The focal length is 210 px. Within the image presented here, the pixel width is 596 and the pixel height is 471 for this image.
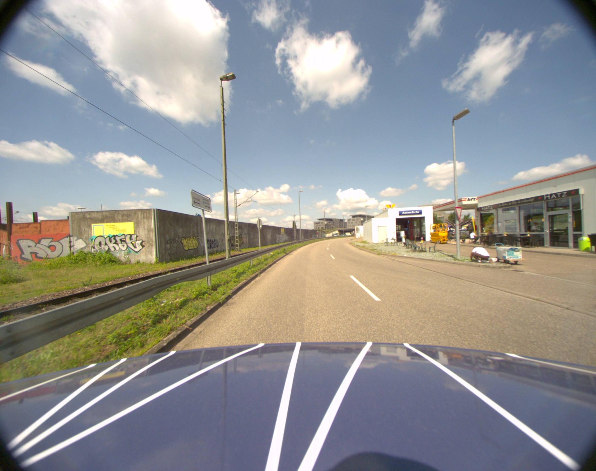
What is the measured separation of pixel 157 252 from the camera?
15095 mm

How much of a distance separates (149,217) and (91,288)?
306 inches

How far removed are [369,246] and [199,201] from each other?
20808mm

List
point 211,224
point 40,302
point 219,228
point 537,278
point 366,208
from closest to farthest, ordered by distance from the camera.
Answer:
point 40,302, point 537,278, point 211,224, point 219,228, point 366,208

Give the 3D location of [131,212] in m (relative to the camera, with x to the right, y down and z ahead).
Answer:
(-12.03, -1.83, 14.99)

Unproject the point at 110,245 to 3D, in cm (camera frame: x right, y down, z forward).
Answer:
(-1354, 55, 1503)

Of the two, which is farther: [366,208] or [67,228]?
[366,208]

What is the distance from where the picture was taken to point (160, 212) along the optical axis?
1548cm

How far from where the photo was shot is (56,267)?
44.4 ft

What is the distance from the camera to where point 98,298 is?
7002 mm

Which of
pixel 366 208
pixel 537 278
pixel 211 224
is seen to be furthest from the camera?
pixel 366 208

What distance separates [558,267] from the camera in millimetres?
8434

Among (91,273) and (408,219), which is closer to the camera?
(91,273)

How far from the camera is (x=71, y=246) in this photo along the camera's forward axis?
1508cm

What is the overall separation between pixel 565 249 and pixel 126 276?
80.6ft

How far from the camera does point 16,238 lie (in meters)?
15.3

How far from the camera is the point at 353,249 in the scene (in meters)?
22.3

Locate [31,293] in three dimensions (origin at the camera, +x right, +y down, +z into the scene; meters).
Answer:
(-9.99, 2.08, 7.80)

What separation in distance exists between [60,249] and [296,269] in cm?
1781

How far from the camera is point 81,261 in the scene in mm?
14519

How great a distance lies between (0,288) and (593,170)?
27.7m

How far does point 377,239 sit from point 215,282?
81.6 ft

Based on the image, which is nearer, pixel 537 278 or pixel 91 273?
pixel 537 278
